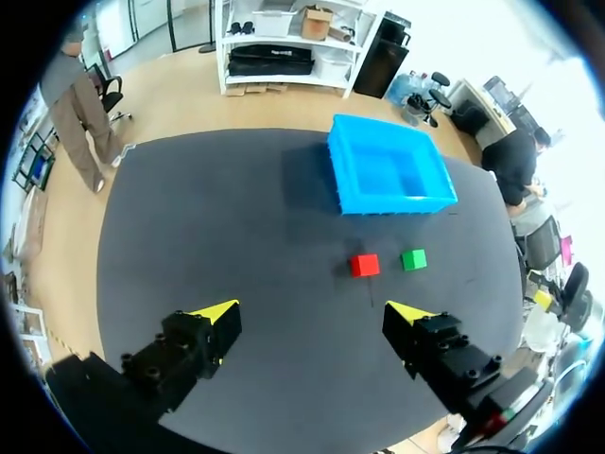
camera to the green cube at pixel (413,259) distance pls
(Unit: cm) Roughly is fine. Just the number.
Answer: 29
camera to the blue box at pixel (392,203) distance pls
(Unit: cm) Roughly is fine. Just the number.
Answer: 28
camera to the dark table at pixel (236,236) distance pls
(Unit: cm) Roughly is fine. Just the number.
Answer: 27
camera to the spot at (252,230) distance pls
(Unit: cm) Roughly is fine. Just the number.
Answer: 28
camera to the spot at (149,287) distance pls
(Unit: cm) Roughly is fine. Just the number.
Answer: 21
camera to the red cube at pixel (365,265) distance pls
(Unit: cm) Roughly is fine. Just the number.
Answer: 27
